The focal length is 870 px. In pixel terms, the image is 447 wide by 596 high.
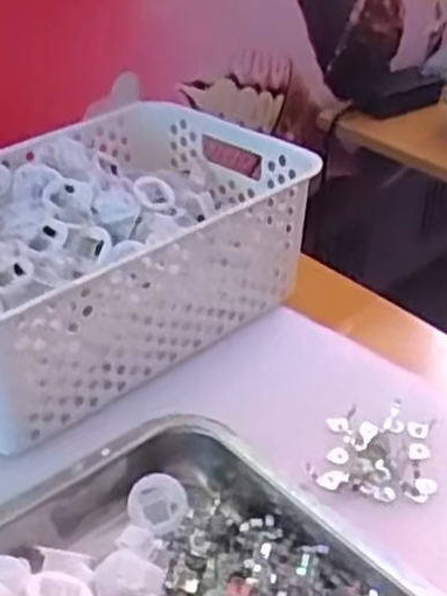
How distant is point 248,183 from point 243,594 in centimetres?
37.6

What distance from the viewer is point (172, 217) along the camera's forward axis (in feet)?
2.220

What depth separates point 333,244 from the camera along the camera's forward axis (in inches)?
53.71

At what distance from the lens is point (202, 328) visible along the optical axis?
2.126 ft

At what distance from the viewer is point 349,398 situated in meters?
0.660

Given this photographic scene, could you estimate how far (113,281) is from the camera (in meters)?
0.561

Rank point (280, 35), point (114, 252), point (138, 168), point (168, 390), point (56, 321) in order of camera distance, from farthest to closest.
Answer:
point (280, 35), point (138, 168), point (168, 390), point (114, 252), point (56, 321)

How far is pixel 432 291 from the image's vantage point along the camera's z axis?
4.705 ft

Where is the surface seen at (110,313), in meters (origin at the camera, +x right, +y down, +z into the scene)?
(-0.075, 0.010, 0.576)

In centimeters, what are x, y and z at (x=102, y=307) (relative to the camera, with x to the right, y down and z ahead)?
(-7.9, 0.6, 57.0)

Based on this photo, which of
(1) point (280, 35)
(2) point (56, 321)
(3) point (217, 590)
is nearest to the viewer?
(3) point (217, 590)

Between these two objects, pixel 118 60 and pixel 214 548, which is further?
pixel 118 60

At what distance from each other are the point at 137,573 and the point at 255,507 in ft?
0.277

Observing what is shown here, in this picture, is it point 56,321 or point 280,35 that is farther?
point 280,35

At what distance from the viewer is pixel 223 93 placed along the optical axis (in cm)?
90.4

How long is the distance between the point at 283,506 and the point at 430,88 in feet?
2.052

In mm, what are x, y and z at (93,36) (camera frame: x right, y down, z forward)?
(-117, -236, 797)

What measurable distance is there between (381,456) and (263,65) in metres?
0.526

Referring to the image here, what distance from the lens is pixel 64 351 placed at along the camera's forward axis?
0.558 m

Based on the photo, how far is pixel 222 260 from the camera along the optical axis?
2.110 ft

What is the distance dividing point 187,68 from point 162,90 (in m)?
0.034

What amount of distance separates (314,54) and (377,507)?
0.592 m

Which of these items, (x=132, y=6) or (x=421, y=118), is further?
(x=421, y=118)
